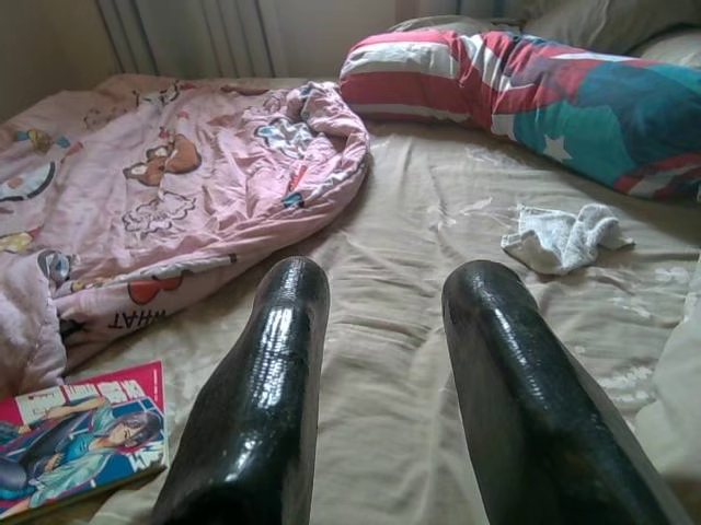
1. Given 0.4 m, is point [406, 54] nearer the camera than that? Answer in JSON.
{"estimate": false}
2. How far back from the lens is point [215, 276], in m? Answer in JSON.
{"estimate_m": 0.619}
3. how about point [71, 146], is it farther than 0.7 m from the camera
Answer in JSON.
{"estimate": true}
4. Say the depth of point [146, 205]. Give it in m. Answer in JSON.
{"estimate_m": 0.825}
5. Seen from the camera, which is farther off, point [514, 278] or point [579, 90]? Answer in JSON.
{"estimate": "point [579, 90]"}
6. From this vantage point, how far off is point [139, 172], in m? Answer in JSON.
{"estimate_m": 0.938}
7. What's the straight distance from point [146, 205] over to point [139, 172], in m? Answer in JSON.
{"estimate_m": 0.157}
